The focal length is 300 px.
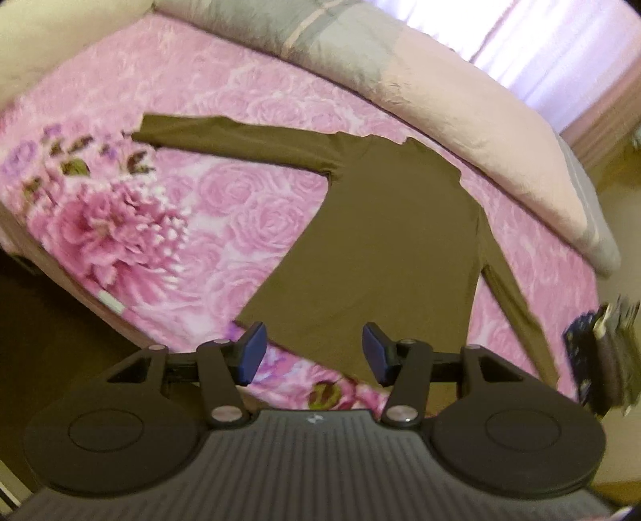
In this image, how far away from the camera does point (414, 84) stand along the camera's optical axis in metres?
0.71

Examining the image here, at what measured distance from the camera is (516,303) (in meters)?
0.59

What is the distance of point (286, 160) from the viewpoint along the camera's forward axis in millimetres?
556

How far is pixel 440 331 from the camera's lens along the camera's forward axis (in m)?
0.50

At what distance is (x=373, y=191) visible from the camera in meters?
0.59

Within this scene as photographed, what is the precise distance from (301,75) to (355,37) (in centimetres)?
22.7

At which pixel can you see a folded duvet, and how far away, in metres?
(460, 92), 0.772 metres

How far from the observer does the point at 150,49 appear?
0.60 metres

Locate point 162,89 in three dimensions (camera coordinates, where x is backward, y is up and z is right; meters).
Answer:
(-0.556, 0.387, -0.354)

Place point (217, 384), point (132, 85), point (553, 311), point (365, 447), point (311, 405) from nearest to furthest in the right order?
point (365, 447) < point (217, 384) < point (311, 405) < point (132, 85) < point (553, 311)

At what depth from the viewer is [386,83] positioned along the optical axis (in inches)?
27.41

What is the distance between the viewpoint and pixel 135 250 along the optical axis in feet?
1.31

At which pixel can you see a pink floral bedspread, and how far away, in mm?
(168, 188), 461 mm

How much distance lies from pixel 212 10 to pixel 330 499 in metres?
1.04

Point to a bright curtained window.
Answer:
[521,36]

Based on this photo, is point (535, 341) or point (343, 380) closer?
point (343, 380)

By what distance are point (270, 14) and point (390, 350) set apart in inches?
36.61

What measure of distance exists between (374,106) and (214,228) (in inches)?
22.45

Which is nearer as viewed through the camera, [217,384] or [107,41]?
[217,384]

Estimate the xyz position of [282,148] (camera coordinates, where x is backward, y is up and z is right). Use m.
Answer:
(-0.563, 0.212, -0.063)
